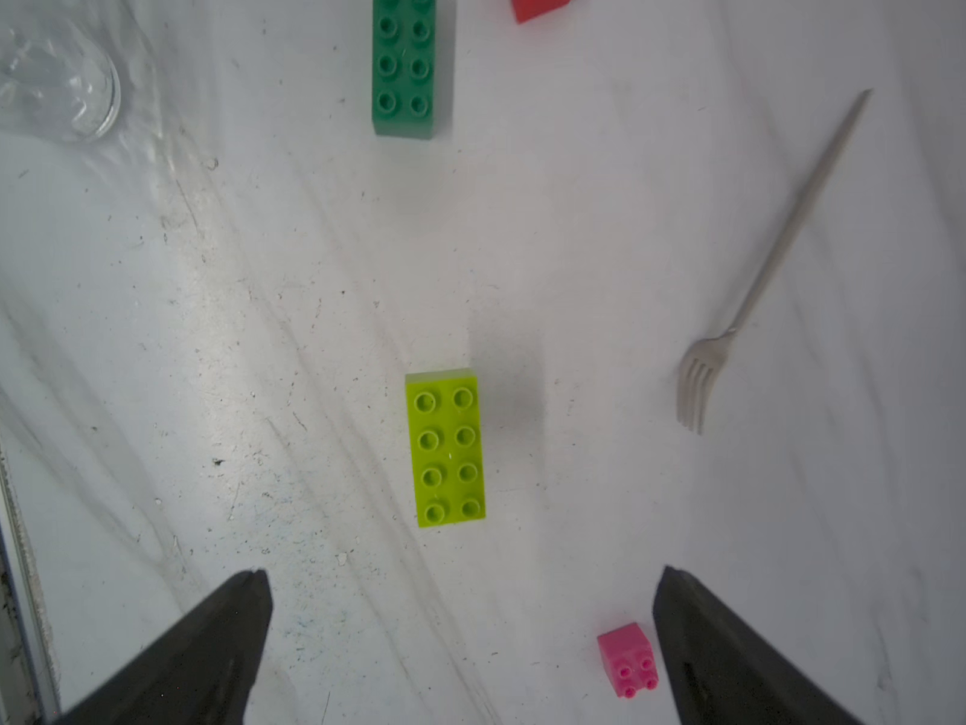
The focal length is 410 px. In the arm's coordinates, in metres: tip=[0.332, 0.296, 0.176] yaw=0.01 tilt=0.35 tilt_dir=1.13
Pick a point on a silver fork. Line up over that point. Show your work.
Silver fork: at (776, 263)
Spot straight below the gripper: (433, 452)
Offset right in the picture ≈ 0.228 m
Offset up in the picture ≈ 0.086 m
Picture right, in the arm's axes = (cos(yaw), sin(yaw)) = (cos(0.01), sin(0.01)) = (1.000, 0.010)
Picture up, in the arm's axes = (-sin(yaw), cos(yaw)) = (-0.010, 1.000)
Move = offset right × picture right + offset up × picture up = 0.228 × (1.000, 0.010) + 0.086 × (-0.010, 1.000) = (0.227, 0.088) m
Goal = tip + move = (0.332, 0.296) + (0.227, 0.088) = (0.559, 0.384) m
Length of the move = √(0.227² + 0.088²) = 0.243 m
Lined up already (within 0.02 m)? 0.243 ≥ 0.02, so no
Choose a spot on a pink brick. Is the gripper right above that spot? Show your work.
Pink brick: at (628, 658)
Spot straight below the gripper: (433, 452)
Offset right in the picture ≈ 0.139 m
Offset up in the picture ≈ -0.165 m
Picture right, in the arm's axes = (cos(yaw), sin(yaw)) = (cos(0.01), sin(0.01)) = (1.000, 0.010)
Picture up, in the arm's axes = (-sin(yaw), cos(yaw)) = (-0.010, 1.000)
Move = offset right × picture right + offset up × picture up = 0.139 × (1.000, 0.010) + (-0.165) × (-0.010, 1.000) = (0.141, -0.164) m
Goal = tip + move = (0.332, 0.296) + (0.141, -0.164) = (0.473, 0.132) m
Length of the move = √(0.141² + (-0.164)²) = 0.216 m
Lined up (within 0.02 m)? 0.216 ≥ 0.02, so no
